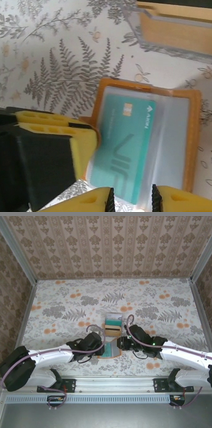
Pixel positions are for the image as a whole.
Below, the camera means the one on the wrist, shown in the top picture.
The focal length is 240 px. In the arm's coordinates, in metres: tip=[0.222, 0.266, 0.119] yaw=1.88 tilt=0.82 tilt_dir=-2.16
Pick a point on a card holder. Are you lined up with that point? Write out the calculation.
Card holder: pixel (193, 144)
Where the gripper would land if lowered straight down: (210, 172)
Error right in the picture ≈ -0.009 m
Error up in the picture ≈ 0.021 m
Picture right, in the arm's axes = (cos(yaw), sin(yaw)) = (cos(1.88), sin(1.88)) = (-0.304, 0.953)
Picture up, in the arm's axes = (-sin(yaw), cos(yaw)) = (-0.953, -0.304)
Move = error right * picture right + error up * picture up = -0.009 * (-0.304, 0.953) + 0.021 * (-0.953, -0.304) = (-0.017, -0.015) m
New position = tip + move = (0.222, 0.266) + (-0.017, -0.015) = (0.205, 0.251) m
Length of the move = sqrt((-0.017)^2 + (-0.015)^2) = 0.023 m
Lined up (within 0.02 m)? 0.023 >= 0.02, so no
